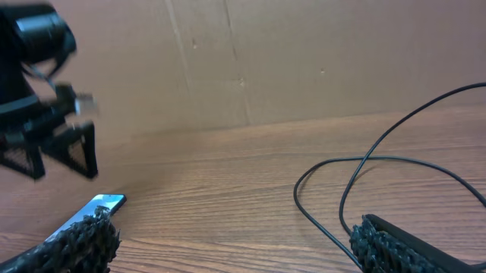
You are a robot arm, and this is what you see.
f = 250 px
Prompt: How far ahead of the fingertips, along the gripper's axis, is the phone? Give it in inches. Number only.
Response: 11.1

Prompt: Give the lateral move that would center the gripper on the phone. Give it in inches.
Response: left 9.3

